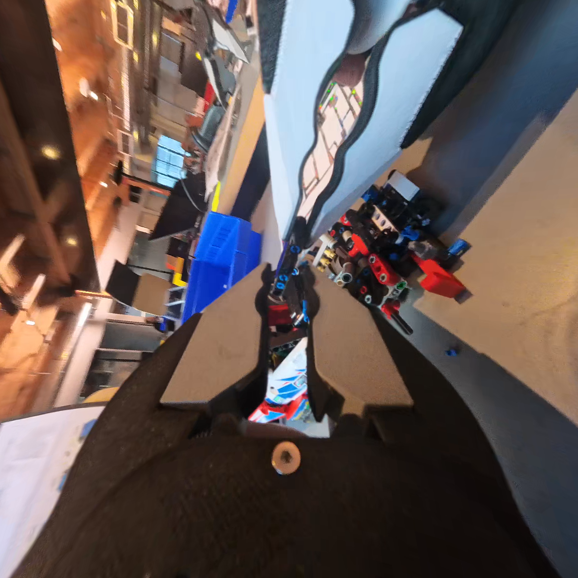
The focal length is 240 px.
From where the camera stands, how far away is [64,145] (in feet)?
11.383

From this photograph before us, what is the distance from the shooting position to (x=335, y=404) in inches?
2.71

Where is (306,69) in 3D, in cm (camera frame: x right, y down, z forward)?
(0.7, -8.5, 9.4)

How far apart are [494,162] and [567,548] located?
0.518 feet

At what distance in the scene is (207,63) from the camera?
1.766ft

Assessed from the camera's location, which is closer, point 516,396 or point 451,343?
point 516,396

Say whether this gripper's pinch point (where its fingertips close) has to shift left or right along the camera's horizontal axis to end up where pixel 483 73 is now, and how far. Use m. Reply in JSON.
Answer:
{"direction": "right", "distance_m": 0.111}

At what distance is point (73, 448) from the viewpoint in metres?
0.426

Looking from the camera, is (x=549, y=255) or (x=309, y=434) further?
(x=309, y=434)

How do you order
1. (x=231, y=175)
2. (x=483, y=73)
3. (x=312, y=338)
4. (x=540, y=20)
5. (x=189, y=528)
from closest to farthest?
1. (x=189, y=528)
2. (x=312, y=338)
3. (x=540, y=20)
4. (x=483, y=73)
5. (x=231, y=175)

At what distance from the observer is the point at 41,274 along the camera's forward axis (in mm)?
4900

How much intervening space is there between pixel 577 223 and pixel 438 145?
0.093 meters

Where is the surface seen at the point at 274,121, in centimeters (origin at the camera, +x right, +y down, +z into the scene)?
(-0.6, -7.1, 10.3)

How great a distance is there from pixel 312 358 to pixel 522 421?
94mm

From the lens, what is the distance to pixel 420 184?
16.3 cm

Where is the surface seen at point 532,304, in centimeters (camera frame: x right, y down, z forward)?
(10.1, 0.7, 10.1)

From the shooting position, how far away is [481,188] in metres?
0.127

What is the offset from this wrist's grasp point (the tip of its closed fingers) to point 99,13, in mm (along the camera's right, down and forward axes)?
(-3319, -4812, 4095)

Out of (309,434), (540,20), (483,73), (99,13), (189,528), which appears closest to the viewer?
(189,528)

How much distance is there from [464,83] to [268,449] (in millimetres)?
143

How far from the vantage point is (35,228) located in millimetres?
4435

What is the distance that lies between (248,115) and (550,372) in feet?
1.545

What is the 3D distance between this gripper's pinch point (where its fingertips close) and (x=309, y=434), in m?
0.164

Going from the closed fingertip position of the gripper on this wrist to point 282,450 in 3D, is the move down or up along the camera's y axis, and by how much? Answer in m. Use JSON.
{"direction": "down", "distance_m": 0.049}

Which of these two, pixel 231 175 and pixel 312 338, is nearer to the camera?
pixel 312 338

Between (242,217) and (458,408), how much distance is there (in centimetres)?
59.8

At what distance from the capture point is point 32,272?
4.912m
